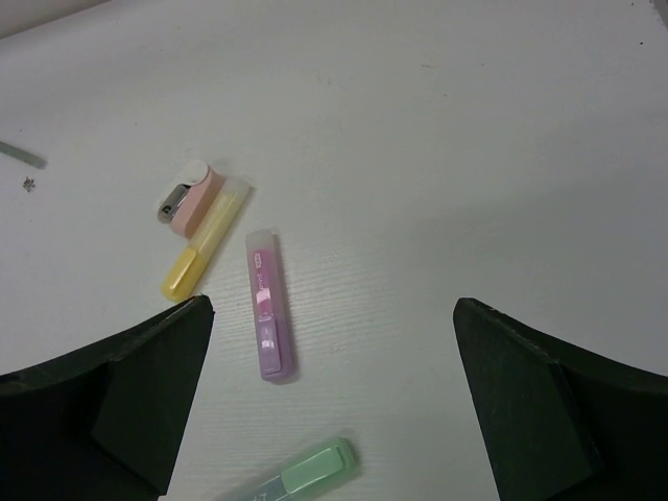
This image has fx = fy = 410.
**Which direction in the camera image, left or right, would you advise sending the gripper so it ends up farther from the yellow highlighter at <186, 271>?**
Right

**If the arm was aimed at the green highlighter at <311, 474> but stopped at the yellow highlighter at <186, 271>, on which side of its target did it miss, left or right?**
Left

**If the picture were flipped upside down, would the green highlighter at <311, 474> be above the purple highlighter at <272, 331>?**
Yes

